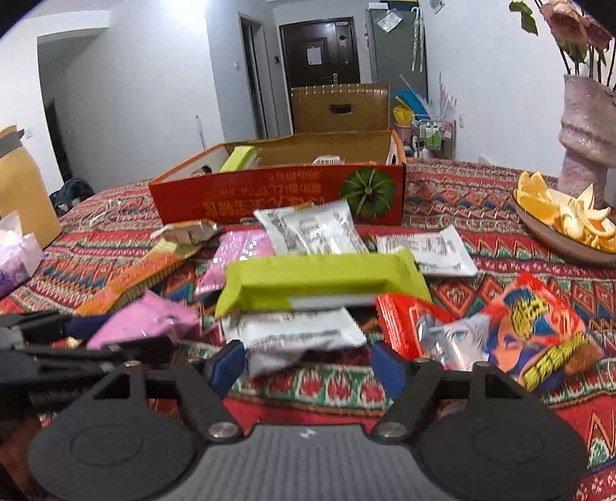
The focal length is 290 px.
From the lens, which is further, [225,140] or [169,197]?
[225,140]

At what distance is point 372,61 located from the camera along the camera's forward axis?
7.014 feet

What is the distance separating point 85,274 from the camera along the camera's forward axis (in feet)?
0.976

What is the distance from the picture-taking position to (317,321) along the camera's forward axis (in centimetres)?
17.7

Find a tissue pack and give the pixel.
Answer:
[15, 254]

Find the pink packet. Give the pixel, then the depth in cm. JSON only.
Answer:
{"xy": [142, 315], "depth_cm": 18.2}

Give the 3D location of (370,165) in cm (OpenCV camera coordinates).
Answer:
(5.9, -10.9, 26.0)

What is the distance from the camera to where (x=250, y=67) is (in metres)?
2.806

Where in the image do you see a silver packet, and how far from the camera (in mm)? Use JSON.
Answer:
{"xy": [292, 331], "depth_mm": 169}

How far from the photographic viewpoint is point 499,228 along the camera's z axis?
271mm

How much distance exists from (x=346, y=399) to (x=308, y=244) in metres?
0.134

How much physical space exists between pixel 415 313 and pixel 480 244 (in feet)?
0.548

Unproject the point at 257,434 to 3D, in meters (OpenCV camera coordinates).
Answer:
(-0.011, 0.033, 0.054)

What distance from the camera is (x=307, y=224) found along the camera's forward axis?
25.1cm

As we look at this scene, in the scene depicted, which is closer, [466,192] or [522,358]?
[522,358]

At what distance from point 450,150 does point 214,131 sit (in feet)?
6.975

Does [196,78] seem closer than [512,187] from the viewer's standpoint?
No

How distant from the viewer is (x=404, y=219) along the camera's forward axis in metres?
0.308

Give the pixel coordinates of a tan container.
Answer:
(24, 189)

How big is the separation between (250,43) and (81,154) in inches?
109.32

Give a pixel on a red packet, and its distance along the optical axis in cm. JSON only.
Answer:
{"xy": [539, 335], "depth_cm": 12.0}

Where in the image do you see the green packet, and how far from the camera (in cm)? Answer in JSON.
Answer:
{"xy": [323, 281], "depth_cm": 18.3}

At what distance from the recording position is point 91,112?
238.8 centimetres
